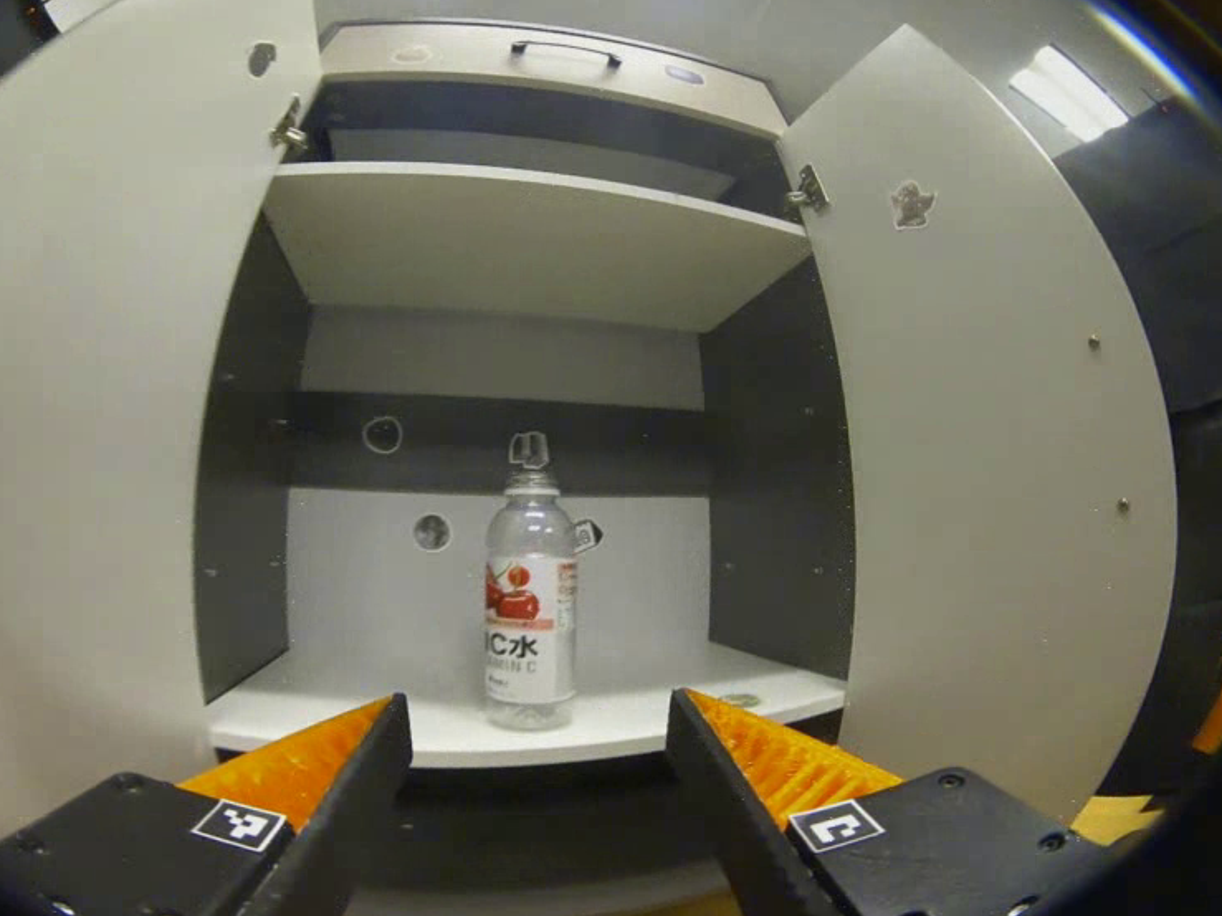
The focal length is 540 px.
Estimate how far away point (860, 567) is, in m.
0.353
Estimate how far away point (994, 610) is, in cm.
22.5
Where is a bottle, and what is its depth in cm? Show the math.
Location: (534, 546)
Endpoints: (487, 578), (576, 585)
Apparent size = √((576 - 487)² + (585 - 578)²) = 89 px
True size ≈ 5.6 cm
Depth = focal length · true size / apparent size = 540 · 5.6 / 89 = 34.0 cm
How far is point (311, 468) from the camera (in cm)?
52.3
